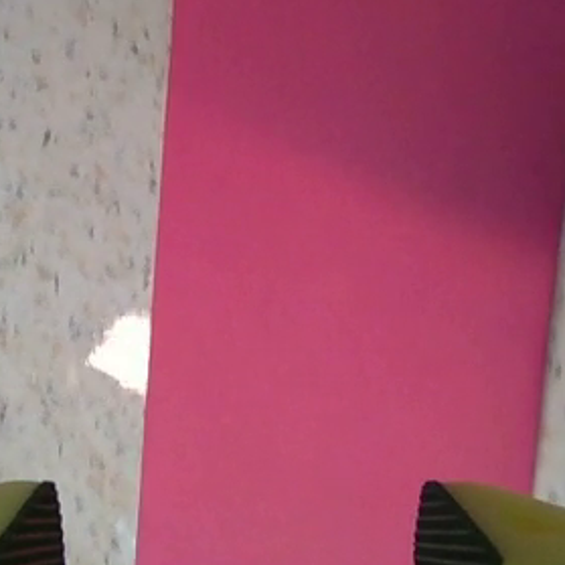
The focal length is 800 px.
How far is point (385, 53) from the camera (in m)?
0.176
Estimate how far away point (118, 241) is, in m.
0.209
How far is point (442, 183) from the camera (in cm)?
17.3
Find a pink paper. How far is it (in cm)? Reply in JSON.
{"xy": [375, 86], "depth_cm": 17.8}
